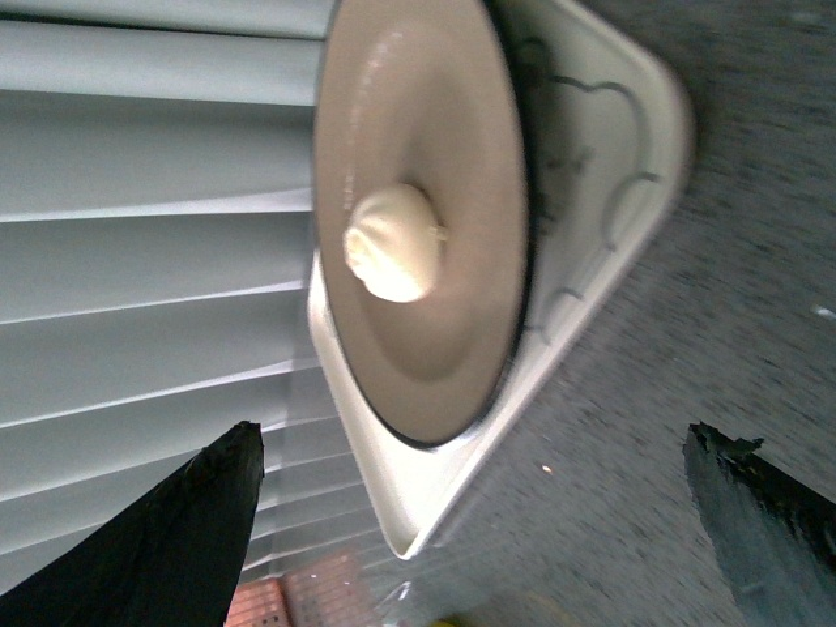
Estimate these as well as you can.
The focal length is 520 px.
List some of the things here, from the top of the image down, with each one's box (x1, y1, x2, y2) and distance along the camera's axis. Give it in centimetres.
1. white tray: [308, 0, 692, 559]; 16.9 cm
2. white window blind: [0, 0, 385, 593]; 52.9 cm

